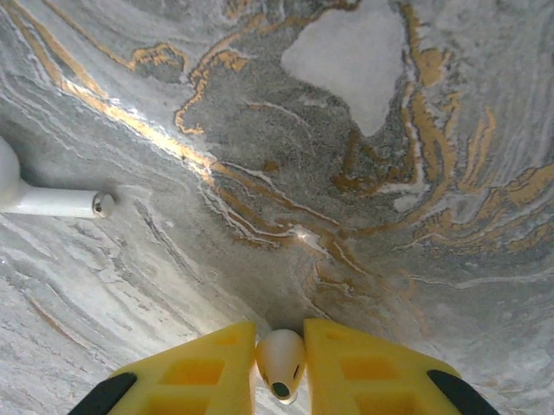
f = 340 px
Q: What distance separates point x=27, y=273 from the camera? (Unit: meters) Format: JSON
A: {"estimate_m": 0.09}
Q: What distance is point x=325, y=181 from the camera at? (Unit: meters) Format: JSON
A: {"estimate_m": 0.07}
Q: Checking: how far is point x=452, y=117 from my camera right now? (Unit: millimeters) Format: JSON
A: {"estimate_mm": 59}
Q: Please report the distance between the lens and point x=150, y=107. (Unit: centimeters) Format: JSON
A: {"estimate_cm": 6}
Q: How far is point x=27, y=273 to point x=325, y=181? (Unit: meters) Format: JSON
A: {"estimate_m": 0.09}
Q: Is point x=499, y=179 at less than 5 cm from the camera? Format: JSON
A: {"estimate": false}
